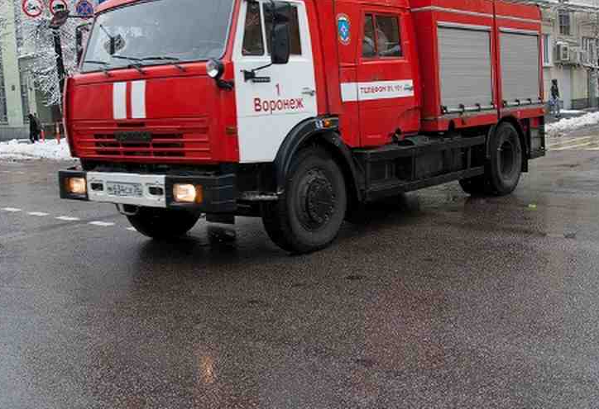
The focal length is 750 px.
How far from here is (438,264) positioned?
698 cm

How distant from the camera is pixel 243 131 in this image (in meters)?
6.83

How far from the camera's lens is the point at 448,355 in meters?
4.61

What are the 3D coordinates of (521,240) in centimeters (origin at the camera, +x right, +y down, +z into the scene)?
(236, 38, 789)

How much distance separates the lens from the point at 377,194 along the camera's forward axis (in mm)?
8484

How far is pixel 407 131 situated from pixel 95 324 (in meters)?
4.76

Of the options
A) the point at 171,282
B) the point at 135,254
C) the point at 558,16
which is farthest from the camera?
the point at 558,16

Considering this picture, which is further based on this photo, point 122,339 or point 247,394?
point 122,339

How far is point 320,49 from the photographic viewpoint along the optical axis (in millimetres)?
7710

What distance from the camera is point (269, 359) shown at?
473cm

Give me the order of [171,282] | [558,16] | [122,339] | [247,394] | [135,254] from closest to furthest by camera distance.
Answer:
[247,394]
[122,339]
[171,282]
[135,254]
[558,16]

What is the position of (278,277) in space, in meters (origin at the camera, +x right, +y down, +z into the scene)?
(-0.19, 0.66, 6.83)

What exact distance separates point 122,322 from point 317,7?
3846 millimetres

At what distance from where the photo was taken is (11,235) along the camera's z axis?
393 inches

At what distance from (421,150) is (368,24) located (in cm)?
170

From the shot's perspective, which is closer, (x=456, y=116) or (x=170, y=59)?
(x=170, y=59)

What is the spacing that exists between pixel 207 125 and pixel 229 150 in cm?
30

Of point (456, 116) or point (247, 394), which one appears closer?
point (247, 394)

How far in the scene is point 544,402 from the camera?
3.86 meters

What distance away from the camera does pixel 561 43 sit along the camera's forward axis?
3605 cm

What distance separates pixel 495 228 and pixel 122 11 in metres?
4.80

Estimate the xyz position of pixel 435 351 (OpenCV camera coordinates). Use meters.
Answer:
(0.85, 0.92, 4.69)

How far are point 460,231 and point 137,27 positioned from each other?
4.16m
